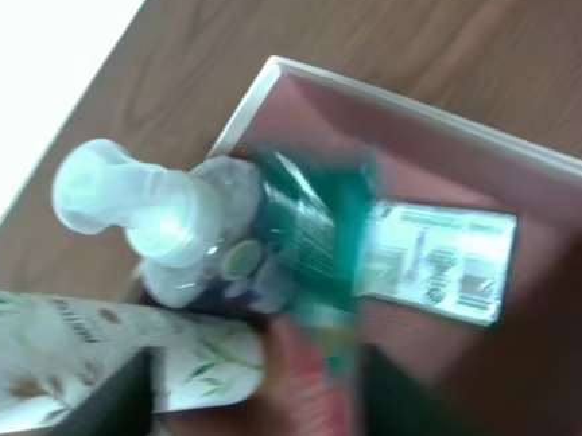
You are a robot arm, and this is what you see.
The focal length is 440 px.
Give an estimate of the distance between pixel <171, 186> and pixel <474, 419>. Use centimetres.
Approximately 18 centimetres.
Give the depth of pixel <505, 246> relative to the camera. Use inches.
Approximately 9 inches.
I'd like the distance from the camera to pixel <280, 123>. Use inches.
Approximately 10 inches.
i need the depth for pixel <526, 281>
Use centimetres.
Approximately 23 centimetres.
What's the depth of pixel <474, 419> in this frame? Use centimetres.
Approximately 22 centimetres.
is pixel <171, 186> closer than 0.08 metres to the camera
No.
